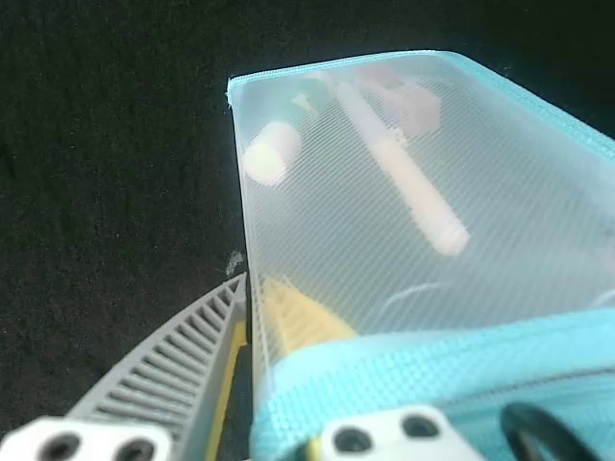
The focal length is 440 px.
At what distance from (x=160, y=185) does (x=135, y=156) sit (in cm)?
2.3

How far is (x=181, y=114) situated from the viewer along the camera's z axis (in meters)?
0.270

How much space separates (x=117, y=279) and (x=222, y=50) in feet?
0.515

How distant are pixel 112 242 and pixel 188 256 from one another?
48mm

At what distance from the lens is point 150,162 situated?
0.888ft

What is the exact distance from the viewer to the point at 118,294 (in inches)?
11.03

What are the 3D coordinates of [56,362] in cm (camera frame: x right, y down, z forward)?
(-15.8, 9.0, 28.7)

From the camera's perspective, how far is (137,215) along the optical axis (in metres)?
0.274

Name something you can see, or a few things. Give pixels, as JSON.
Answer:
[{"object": "pouch", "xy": [404, 212]}]

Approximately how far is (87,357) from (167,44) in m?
0.206

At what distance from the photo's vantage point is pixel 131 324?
27.9 cm

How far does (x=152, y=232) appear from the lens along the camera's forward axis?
0.275 meters

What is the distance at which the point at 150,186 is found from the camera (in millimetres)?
272

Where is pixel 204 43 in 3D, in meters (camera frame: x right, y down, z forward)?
(-0.056, -0.110, 0.266)

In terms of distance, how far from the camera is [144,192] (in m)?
0.273
